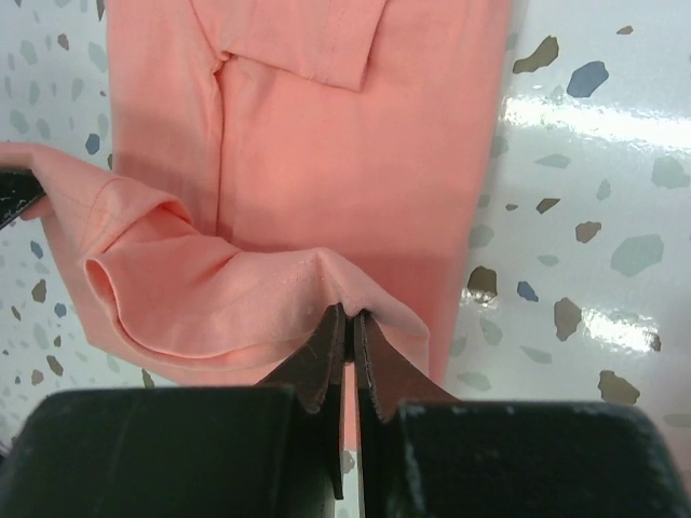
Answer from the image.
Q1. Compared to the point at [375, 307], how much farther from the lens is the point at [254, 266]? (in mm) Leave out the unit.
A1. 26

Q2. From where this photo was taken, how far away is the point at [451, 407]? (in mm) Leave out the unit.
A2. 33

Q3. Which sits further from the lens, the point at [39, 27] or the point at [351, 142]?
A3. point at [39, 27]

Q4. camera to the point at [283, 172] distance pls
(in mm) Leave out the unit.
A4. 223

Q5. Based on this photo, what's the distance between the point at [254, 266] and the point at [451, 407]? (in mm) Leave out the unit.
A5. 142

